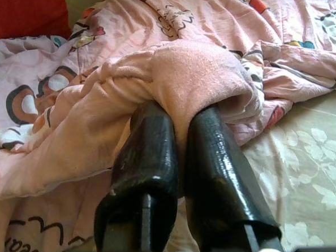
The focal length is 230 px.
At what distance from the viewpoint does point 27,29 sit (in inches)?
21.34

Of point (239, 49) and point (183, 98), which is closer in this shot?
point (183, 98)

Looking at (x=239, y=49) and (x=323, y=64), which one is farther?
(x=239, y=49)

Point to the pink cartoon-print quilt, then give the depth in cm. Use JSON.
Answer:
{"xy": [180, 71], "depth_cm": 8.0}

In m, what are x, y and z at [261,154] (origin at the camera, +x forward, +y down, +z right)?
(0.392, 0.050, 0.162)

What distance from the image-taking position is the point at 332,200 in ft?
1.141

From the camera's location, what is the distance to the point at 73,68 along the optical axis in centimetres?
49.0

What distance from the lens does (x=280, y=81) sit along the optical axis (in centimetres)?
42.8

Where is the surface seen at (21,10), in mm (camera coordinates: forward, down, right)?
(493, -254, -321)

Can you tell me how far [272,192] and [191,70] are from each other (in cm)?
33.9

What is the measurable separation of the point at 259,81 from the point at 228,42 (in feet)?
0.599

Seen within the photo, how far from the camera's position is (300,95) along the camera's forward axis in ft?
1.413

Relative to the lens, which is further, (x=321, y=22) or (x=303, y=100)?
(x=321, y=22)

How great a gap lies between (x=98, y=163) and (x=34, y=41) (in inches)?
22.49

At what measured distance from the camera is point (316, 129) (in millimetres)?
428

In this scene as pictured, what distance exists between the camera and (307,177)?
370 millimetres

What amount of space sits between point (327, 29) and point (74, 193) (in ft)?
2.327

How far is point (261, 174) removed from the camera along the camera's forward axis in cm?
37.0
